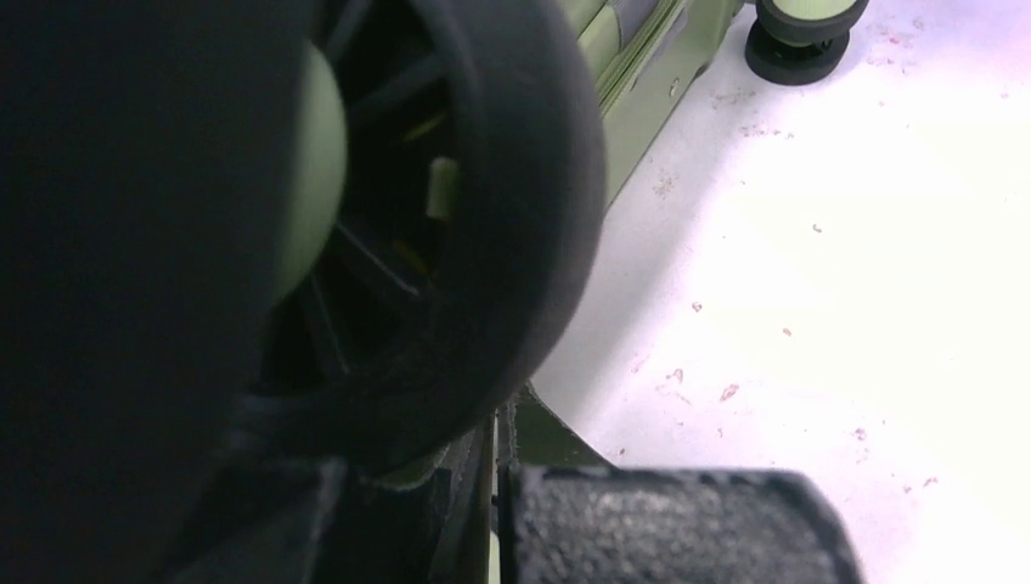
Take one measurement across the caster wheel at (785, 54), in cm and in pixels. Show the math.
Physical size ≈ 5.3 cm
Opposite edges: (746, 51), (840, 60)
Size in pixels = √((840 - 746)² + (60 - 51)²) = 94 px
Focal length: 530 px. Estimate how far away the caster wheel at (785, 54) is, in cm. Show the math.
Distance = focal length × physical size / size in pixels = 530 × 5.3 / 94 = 29.9 cm
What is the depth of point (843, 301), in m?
0.250
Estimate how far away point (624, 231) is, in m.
0.286
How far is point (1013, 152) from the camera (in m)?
0.270
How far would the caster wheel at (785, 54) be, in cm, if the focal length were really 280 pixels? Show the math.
Distance = focal length × physical size / size in pixels = 280 × 5.3 / 94 = 15.8 cm
